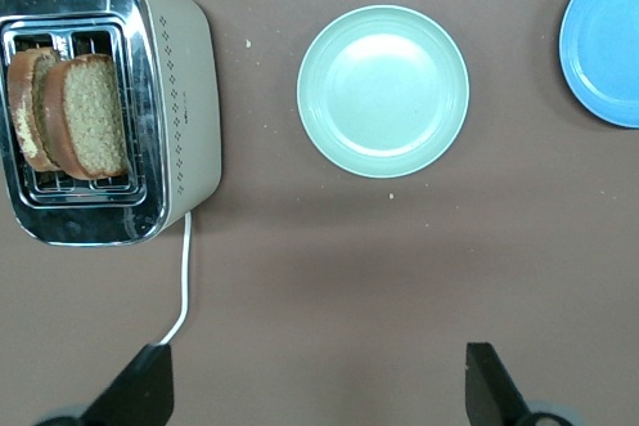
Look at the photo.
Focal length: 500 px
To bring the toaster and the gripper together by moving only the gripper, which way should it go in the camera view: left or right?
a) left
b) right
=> a
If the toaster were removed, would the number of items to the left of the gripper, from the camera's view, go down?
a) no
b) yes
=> b
